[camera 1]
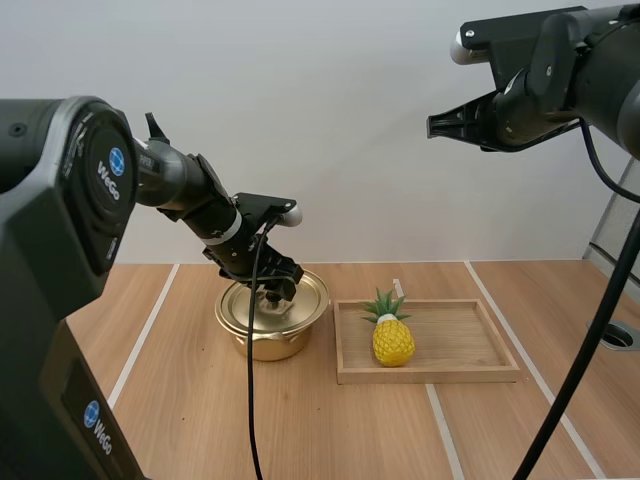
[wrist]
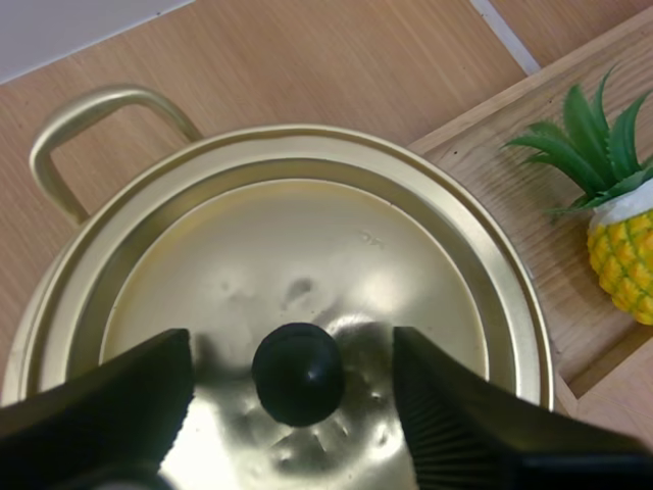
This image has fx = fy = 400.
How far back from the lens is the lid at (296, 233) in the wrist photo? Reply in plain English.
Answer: 144 millimeters, roughly.
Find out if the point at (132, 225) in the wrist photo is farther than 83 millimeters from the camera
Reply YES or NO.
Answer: YES.
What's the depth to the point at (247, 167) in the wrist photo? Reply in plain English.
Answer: Maybe 143 millimeters.
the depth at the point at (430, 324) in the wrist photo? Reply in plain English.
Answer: It's roughly 142 millimeters from the lens.
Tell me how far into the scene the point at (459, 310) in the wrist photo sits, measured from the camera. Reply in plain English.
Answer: I'd say 143 millimeters.
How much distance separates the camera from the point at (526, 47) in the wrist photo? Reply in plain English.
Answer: Its depth is about 263 millimeters.
